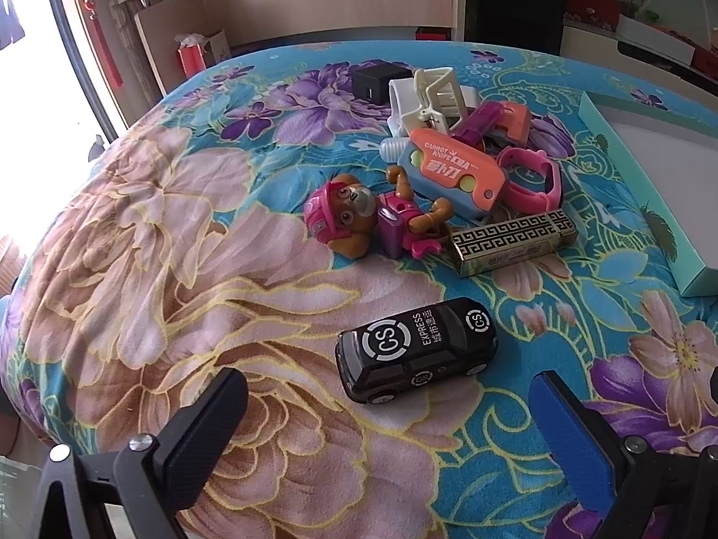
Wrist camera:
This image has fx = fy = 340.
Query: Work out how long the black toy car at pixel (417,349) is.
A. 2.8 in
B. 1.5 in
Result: A
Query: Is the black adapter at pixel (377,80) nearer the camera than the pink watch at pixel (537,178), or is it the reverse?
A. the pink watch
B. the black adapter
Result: A
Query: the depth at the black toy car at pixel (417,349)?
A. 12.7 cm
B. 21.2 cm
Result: A
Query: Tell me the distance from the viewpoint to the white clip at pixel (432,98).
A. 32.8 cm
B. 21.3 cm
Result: B
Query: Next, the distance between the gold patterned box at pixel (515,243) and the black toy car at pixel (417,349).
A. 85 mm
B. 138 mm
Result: A
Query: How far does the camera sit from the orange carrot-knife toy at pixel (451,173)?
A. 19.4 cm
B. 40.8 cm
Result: A
